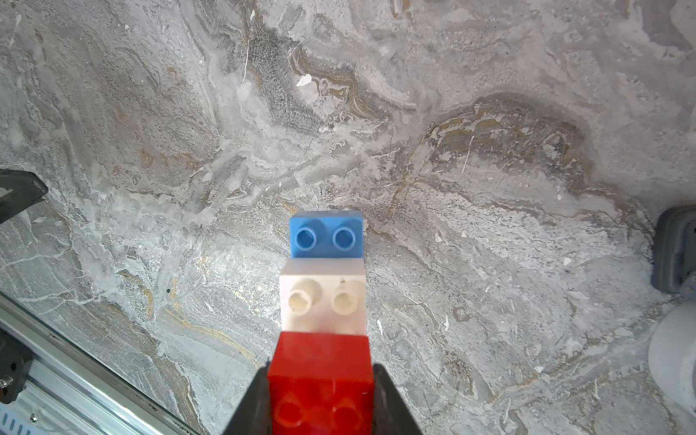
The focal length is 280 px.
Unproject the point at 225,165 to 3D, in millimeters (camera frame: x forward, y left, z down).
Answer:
(236, 107, -42)

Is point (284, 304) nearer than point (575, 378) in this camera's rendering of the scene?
Yes

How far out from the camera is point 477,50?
0.21m

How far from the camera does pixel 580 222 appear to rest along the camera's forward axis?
229 mm

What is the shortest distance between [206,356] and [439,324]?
0.728 feet

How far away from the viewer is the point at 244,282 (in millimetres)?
251

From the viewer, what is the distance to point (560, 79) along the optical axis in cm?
21.5

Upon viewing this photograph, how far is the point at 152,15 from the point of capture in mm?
221

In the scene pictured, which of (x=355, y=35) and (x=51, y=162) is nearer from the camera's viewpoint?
(x=355, y=35)

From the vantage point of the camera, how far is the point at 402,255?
24.0 cm

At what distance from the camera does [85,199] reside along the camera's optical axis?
247mm

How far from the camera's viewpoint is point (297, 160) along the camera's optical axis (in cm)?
23.2

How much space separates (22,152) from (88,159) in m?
0.07

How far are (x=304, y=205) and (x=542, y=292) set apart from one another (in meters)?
0.20

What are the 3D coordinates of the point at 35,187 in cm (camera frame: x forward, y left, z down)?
(15.8, 19.5, -1.8)

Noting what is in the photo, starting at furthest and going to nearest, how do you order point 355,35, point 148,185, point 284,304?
point 148,185
point 355,35
point 284,304

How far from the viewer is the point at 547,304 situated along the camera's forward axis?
0.786 feet

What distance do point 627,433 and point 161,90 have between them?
0.47 m

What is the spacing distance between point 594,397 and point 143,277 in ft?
1.34

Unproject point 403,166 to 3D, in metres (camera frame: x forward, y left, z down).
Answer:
(0.229, -0.042, -0.038)

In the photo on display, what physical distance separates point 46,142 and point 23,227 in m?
0.09

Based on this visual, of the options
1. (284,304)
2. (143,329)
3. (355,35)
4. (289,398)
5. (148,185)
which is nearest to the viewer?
(289,398)

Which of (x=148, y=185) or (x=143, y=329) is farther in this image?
(x=143, y=329)
